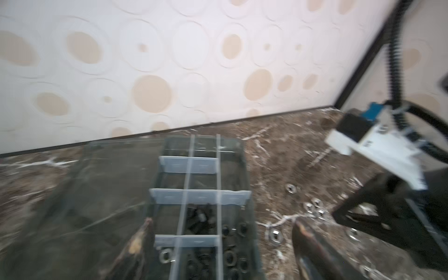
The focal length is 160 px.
> Relative to the silver nut seen at (276, 236), does the gripper go toward or away from it when sliding slightly right in the camera's view?
A) toward
B) away from
A
> For a viewer looking at a mirror reflection of this photo, which item sits on the right-hand side, the silver nut seen at (276, 236) or the thin divider seen at (175, 265)?
A) the silver nut
B) the thin divider
B
> Shifting the gripper to the camera's left: is that moving closer to the thin divider seen at (175, 265)?
A) no
B) yes
B
